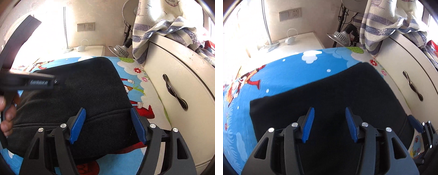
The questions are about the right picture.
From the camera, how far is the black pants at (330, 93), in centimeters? 13.6 centimeters.
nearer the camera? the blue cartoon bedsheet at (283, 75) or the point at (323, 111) The point at (323, 111).
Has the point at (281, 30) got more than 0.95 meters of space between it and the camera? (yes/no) No.
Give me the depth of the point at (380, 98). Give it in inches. 5.3 inches.
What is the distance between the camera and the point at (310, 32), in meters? 0.565 meters.
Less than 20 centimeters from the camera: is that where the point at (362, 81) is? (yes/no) Yes.
